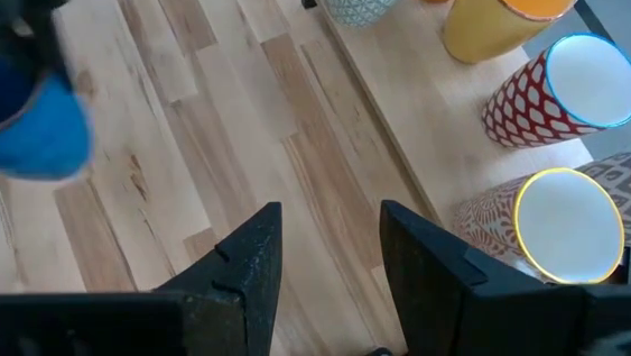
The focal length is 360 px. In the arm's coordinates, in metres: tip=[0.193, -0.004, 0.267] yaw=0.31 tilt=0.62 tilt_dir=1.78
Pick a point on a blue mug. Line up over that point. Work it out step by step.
Blue mug: at (12, 127)
Where the gripper would land: (290, 241)
Offset right in the picture ~ -0.173 m
Offset up in the picture ~ 0.059 m
Picture right, in the arm's axes = (cos(yaw), sin(yaw)) = (cos(0.31), sin(0.31)) = (0.952, 0.305)
Picture up, in the arm's axes = (-sin(yaw), cos(yaw)) = (-0.305, 0.952)
Move = offset right * picture right + offset up * picture up = -0.173 * (0.952, 0.305) + 0.059 * (-0.305, 0.952) = (-0.183, 0.003) m
New position = tip + move = (0.193, -0.004) + (-0.183, 0.003) = (0.010, -0.001) m
Length of the move = sqrt((-0.183)**2 + 0.003**2) = 0.183 m
Lined up before moving (within 0.02 m)? 0.183 >= 0.02, so no
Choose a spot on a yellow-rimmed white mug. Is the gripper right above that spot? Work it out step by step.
Yellow-rimmed white mug: at (543, 221)
Where the gripper would land: (290, 241)
Offset right in the picture ~ 0.173 m
Offset up in the picture ~ 0.011 m
Picture right, in the arm's axes = (cos(yaw), sin(yaw)) = (cos(0.31), sin(0.31)) = (0.952, 0.305)
Picture up, in the arm's axes = (-sin(yaw), cos(yaw)) = (-0.305, 0.952)
Move = offset right * picture right + offset up * picture up = 0.173 * (0.952, 0.305) + 0.011 * (-0.305, 0.952) = (0.161, 0.063) m
New position = tip + move = (0.193, -0.004) + (0.161, 0.063) = (0.354, 0.059) m
Length of the move = sqrt(0.161**2 + 0.063**2) = 0.173 m
Lined up (within 0.02 m)? 0.173 >= 0.02, so no
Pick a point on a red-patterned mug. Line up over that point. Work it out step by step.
Red-patterned mug: at (569, 97)
Where the gripper would land: (290, 241)
Offset right in the picture ~ 0.214 m
Offset up in the picture ~ 0.109 m
Picture right, in the arm's axes = (cos(yaw), sin(yaw)) = (cos(0.31), sin(0.31)) = (0.952, 0.305)
Picture up, in the arm's axes = (-sin(yaw), cos(yaw)) = (-0.305, 0.952)
Move = offset right * picture right + offset up * picture up = 0.214 * (0.952, 0.305) + 0.109 * (-0.305, 0.952) = (0.170, 0.169) m
New position = tip + move = (0.193, -0.004) + (0.170, 0.169) = (0.363, 0.165) m
Length of the move = sqrt(0.170**2 + 0.169**2) = 0.240 m
Lined up before moving (within 0.02 m)? 0.240 >= 0.02, so no
